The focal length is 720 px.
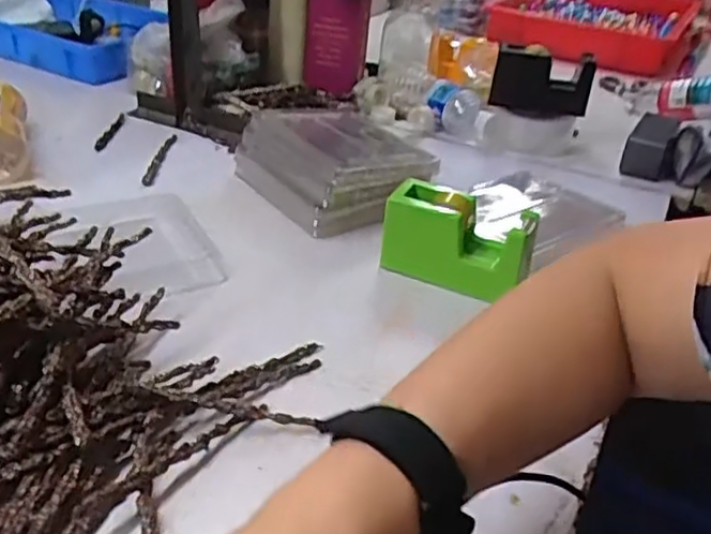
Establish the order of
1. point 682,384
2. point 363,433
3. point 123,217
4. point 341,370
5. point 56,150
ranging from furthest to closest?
point 56,150, point 123,217, point 341,370, point 682,384, point 363,433

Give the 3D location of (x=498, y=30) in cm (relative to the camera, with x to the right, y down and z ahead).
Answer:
(27.8, -46.0, 141.6)

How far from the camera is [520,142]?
1.01m

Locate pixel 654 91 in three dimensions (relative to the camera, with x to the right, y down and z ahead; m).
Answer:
(0.499, -0.292, 1.225)

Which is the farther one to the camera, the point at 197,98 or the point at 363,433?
the point at 197,98

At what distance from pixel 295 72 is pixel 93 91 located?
11.47 inches

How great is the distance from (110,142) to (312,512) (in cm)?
69.7

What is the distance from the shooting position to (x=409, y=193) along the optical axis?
64.7cm

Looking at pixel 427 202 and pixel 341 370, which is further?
pixel 427 202

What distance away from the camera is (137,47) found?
957 mm

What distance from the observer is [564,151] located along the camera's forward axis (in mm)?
1016

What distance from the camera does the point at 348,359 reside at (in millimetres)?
565

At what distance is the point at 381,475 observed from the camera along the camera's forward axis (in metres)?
0.29

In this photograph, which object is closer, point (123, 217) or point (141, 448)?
point (141, 448)

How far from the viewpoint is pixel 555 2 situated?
189.2 cm

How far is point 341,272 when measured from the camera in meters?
0.68

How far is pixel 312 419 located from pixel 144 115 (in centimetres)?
61.5

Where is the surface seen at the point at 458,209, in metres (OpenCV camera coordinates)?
(0.090, -0.050, 0.631)

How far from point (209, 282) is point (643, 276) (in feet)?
1.31

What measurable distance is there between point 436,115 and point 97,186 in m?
0.47

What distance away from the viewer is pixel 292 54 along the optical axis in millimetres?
1056

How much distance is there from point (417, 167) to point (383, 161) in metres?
0.04

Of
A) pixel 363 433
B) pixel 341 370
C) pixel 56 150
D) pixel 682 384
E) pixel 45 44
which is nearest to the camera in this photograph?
pixel 363 433
